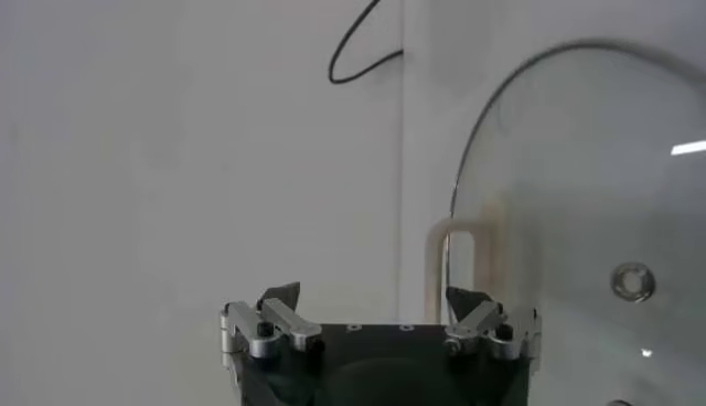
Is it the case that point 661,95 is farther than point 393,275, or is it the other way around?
point 393,275

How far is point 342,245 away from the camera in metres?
0.574

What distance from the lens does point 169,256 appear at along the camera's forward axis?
1.793 feet

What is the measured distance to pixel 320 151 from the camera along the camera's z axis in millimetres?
569

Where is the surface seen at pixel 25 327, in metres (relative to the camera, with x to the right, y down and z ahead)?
(-0.471, 0.170, 0.519)

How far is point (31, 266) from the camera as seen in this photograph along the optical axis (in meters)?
0.521

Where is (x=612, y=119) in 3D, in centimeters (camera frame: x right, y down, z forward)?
(13.7, -4.7, 19.0)

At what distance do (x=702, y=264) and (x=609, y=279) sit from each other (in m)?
0.049

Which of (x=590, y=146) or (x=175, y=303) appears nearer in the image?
(x=590, y=146)

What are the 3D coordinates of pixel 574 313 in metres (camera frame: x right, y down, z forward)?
(0.135, 0.064, 0.220)

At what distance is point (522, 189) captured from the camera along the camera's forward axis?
270 mm

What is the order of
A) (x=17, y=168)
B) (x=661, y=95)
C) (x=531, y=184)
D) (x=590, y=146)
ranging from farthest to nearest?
(x=17, y=168), (x=531, y=184), (x=590, y=146), (x=661, y=95)

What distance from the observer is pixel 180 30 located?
541mm

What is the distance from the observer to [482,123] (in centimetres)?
33.0

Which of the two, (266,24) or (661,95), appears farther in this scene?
(266,24)

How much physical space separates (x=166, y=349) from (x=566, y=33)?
2.015ft

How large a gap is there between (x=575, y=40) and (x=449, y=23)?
8.22 inches

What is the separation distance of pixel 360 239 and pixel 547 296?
0.355 meters

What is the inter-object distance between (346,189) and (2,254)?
0.504m

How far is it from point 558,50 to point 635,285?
0.488 ft

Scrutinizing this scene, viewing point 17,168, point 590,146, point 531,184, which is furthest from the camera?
point 17,168

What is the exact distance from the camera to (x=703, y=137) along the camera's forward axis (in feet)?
0.484

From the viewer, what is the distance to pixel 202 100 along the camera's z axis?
1.790 ft
